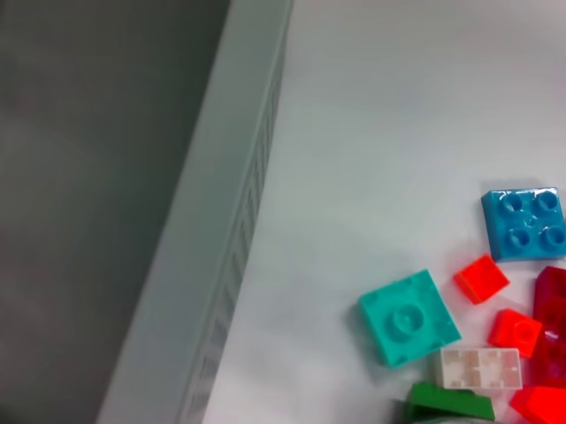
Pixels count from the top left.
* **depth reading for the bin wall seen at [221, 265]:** 3 inches
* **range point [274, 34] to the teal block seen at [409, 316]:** 6 inches
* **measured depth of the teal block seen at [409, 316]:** 9 inches
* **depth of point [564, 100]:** 10 inches
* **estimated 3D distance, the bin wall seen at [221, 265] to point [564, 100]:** 10 inches
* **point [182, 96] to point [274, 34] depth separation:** 6 inches
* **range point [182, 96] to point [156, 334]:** 8 inches
